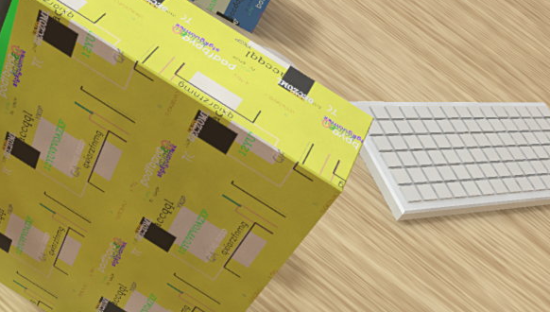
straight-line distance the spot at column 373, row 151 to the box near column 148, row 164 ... 14.2 inches
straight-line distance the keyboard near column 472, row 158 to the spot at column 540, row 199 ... 3.1 inches
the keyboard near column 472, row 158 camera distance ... 28.9 inches
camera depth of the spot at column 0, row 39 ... 19.9 inches
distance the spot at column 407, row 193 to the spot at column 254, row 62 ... 13.3 inches
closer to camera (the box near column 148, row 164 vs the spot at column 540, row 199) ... The box near column 148, row 164
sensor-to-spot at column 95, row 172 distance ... 14.3 inches
